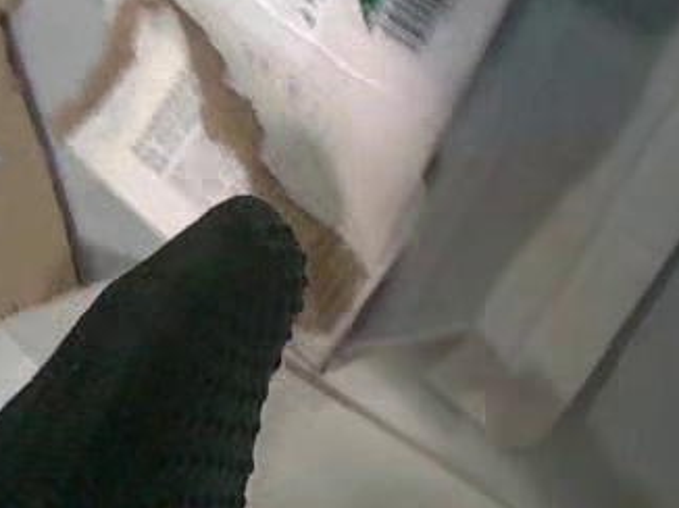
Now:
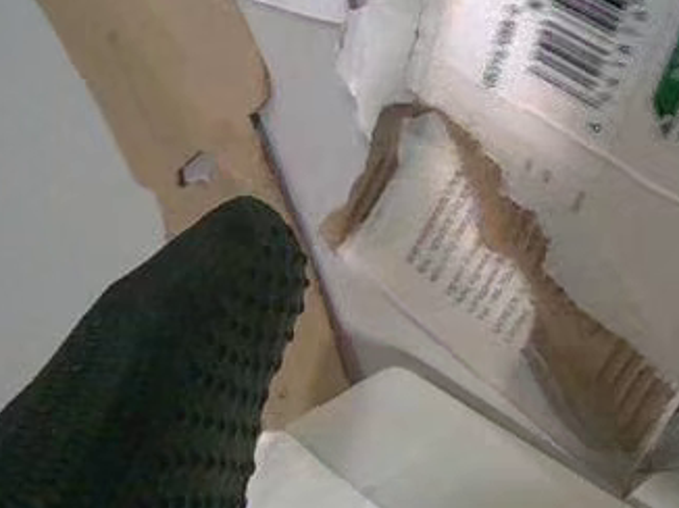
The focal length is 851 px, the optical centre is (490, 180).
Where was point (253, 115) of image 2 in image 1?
[0, 14]
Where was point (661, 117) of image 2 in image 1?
[364, 8]
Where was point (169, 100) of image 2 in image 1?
out of view
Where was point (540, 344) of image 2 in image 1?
hidden
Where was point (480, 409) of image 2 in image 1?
hidden
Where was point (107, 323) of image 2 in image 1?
on the gripper
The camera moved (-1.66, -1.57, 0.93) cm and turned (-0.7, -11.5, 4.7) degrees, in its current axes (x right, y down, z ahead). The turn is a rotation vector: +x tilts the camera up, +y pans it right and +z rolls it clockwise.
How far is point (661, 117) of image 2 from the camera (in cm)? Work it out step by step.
In image 1: (364, 8)
Lens distortion: small
With the camera's turn undone = (364, 8) rotated by (0.7, 11.5, -4.7) degrees = (522, 3)
Disparity in x = 522 - 661 = -139 px
Pixels from centre = 522 - 490 = 32 px
Depth = (focal length * move right - pixels from centre * move ahead) / disparity = (851 * (-1.66) - 32 * 0.93) / (-139) = (-1412.66 - 29.76) / (-139) = -1442.42 / (-139) = 10.4 cm
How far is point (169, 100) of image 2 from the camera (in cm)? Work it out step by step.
In image 1: out of view, so can't triangulate
Estimated depth ~ 19.1 cm
